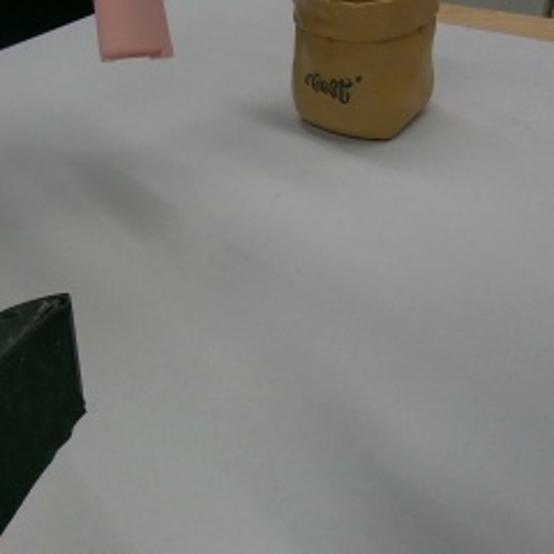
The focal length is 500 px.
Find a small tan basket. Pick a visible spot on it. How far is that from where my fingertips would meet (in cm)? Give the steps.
Where the fingertips would meet: pixel (316, 305), depth ≈ 11.2 cm
Small tan basket: pixel (363, 40), depth ≈ 25.5 cm
Ahead = object depth − fingertip depth = 25.5 − 11.2 = 14.3 cm
Right of the fingertips ≈ 3.6 cm
Down from the fingertips ≈ -12.7 cm
Straight-line distance = √(ahead² + right² + down²) = √(14.3² + 3.6² + (-12.7)²) = 19.5 cm
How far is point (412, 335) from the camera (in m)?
0.191
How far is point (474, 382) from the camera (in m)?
0.173
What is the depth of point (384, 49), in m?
0.258
